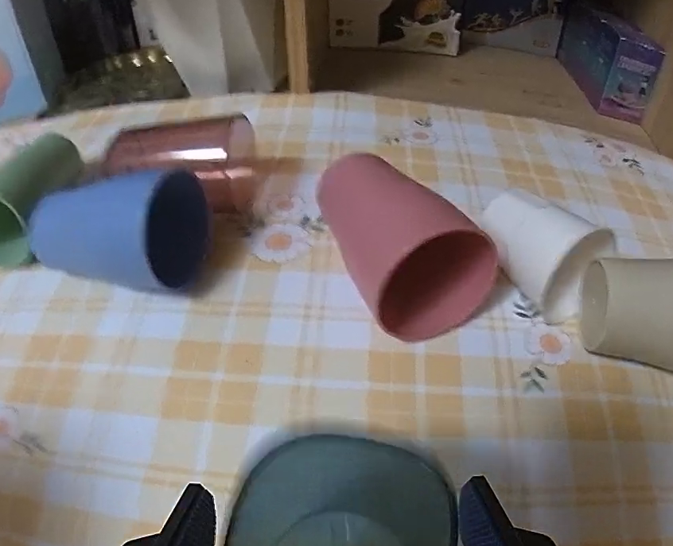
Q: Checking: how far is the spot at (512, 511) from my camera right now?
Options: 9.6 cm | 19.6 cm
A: 19.6 cm
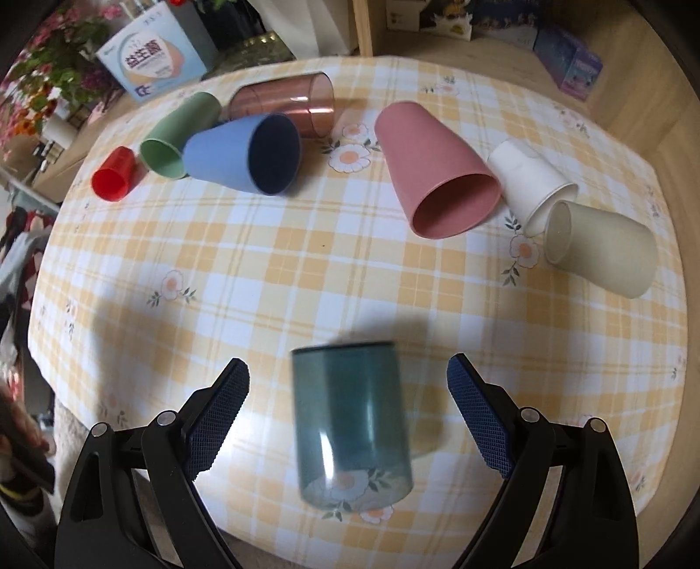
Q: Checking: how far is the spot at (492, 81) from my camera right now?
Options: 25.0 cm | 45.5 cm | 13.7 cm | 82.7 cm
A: 25.0 cm
